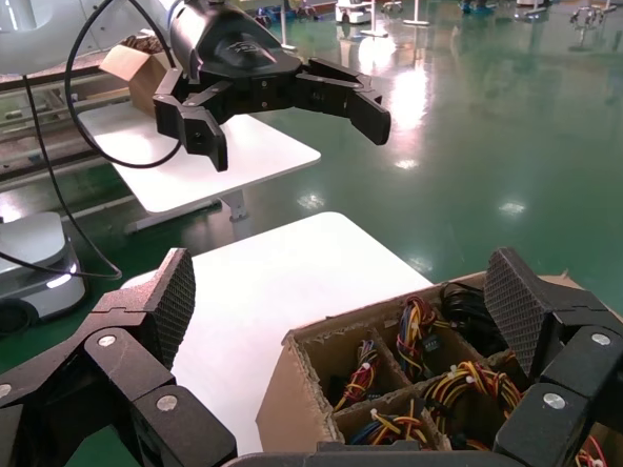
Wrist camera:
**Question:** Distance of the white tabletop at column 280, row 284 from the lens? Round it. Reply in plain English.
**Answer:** The camera is 0.8 m from the white tabletop at column 280, row 284.

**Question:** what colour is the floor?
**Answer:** shiny green

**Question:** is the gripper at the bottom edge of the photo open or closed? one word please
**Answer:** open

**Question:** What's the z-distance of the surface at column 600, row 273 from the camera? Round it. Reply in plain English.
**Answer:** Somewhere near 1.8 m.

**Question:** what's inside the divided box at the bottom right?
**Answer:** there are bundles of cables in the box.

